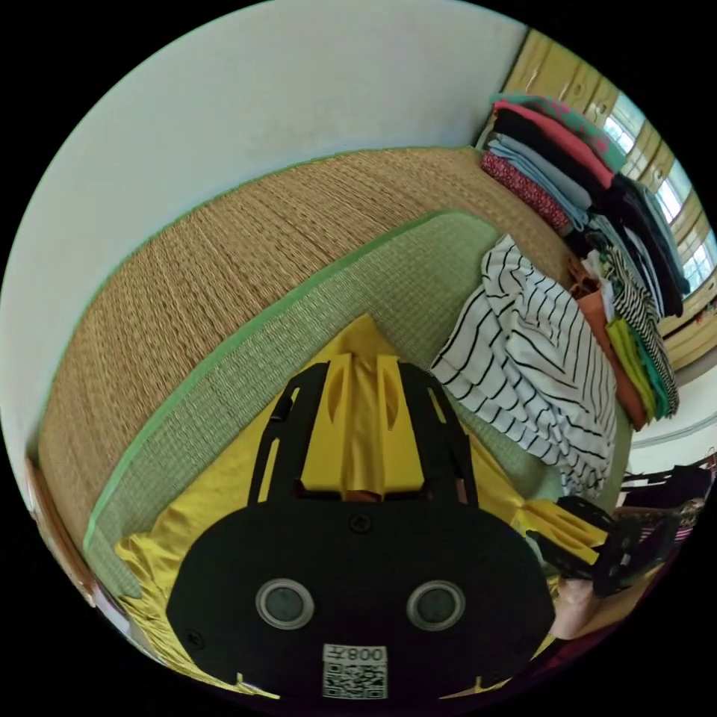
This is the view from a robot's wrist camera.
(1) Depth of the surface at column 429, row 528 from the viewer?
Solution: about 45 mm
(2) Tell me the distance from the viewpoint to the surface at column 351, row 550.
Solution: about 41 mm
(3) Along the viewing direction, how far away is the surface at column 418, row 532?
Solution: about 44 mm
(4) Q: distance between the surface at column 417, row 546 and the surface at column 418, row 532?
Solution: about 4 mm
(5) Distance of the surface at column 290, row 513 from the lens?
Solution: about 48 mm
